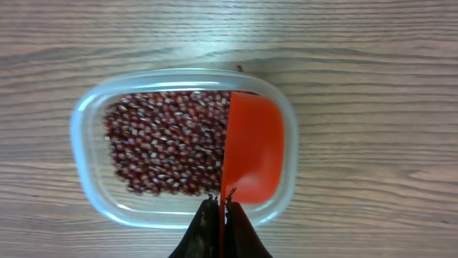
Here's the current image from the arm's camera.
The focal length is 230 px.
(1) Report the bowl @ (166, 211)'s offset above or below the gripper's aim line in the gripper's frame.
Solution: 2.8 inches down.
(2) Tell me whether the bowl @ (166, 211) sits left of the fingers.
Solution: Yes.
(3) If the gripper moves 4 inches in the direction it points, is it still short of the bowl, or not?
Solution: No.
